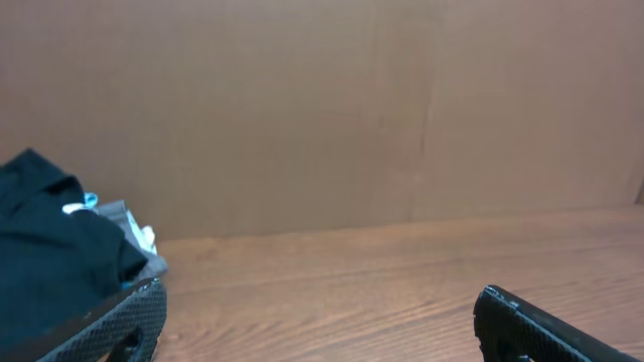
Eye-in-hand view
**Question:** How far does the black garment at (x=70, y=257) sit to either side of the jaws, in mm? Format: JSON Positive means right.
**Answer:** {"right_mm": -284}

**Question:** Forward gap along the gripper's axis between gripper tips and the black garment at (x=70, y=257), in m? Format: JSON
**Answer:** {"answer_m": 0.216}

